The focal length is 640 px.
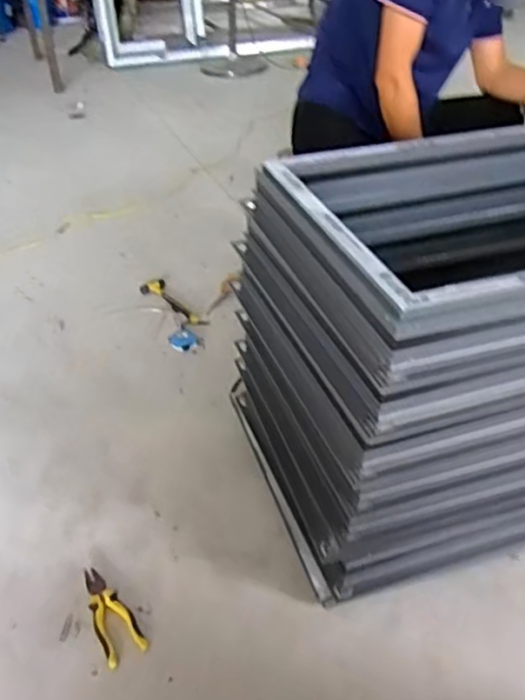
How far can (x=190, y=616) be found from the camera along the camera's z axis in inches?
43.11

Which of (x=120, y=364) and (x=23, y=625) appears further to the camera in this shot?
(x=120, y=364)

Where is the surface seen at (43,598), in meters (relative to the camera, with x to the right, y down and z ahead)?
(-0.386, 0.439, 1.110)

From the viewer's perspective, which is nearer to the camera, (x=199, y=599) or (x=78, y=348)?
(x=199, y=599)

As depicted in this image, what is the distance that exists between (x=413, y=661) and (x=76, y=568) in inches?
24.10

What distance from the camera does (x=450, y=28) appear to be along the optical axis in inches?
61.83

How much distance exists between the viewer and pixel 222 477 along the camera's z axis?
137.8 centimetres

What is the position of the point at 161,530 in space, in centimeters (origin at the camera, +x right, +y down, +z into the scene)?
(-20.2, 35.9, 126.4)

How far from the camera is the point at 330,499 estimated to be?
3.114 feet

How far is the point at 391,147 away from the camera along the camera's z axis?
1140 millimetres

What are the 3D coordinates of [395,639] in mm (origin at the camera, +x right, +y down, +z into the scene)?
(220, 482, 1056)

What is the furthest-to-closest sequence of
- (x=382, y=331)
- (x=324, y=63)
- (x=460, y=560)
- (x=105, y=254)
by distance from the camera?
(x=105, y=254), (x=324, y=63), (x=460, y=560), (x=382, y=331)

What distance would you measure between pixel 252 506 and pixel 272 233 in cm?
56.7

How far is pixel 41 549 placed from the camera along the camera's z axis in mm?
1198

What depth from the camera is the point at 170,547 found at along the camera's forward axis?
1.229 metres

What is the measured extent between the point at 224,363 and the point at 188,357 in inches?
4.30

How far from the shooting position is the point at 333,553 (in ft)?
3.304

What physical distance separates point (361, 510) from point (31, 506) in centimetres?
73.3

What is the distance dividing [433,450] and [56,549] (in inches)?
29.14

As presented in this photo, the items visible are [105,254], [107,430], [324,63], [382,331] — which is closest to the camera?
[382,331]

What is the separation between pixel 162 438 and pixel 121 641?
20.09 inches

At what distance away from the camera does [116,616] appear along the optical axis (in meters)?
1.092

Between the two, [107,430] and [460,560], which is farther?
[107,430]
